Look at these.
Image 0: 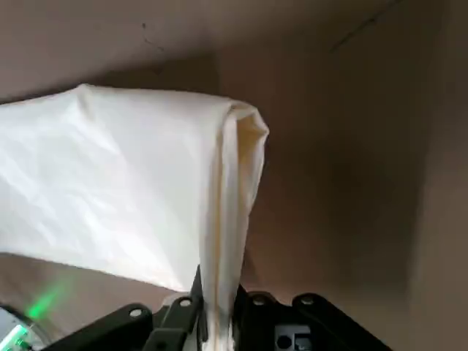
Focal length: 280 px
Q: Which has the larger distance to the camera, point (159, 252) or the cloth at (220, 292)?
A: Point (159, 252)
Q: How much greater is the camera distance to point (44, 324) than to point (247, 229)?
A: 61.3 centimeters
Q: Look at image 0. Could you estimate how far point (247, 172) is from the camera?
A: 12.1 centimeters
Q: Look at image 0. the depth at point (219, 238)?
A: 11.3 centimeters
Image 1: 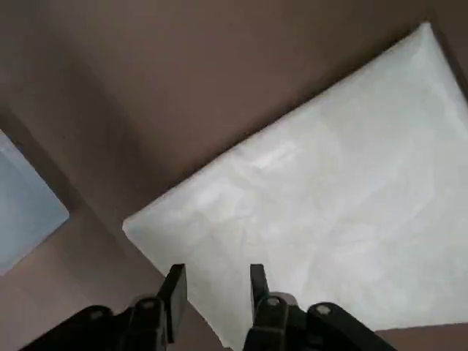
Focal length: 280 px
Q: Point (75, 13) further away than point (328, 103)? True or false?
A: True
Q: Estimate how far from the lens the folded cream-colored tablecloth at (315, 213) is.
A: 27.0 centimeters
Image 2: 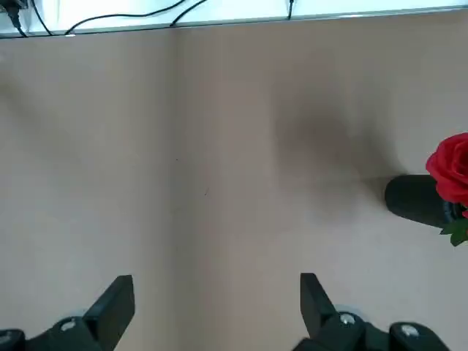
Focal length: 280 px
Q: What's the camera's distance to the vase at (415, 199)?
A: 51.9 centimeters
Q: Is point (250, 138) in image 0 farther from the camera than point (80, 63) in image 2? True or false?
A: False
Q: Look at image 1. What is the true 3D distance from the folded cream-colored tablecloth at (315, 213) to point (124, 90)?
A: 23.7 centimeters
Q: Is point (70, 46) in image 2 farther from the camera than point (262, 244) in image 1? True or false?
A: True
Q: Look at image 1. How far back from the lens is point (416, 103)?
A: 21.6 centimeters
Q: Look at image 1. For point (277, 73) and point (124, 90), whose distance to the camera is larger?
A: Point (124, 90)
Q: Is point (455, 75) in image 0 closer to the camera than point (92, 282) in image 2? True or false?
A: True
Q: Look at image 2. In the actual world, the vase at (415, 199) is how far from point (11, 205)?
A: 86.6 centimeters
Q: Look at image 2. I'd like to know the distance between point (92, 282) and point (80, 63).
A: 51.0 centimeters
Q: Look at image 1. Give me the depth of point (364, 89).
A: 22.6 centimeters
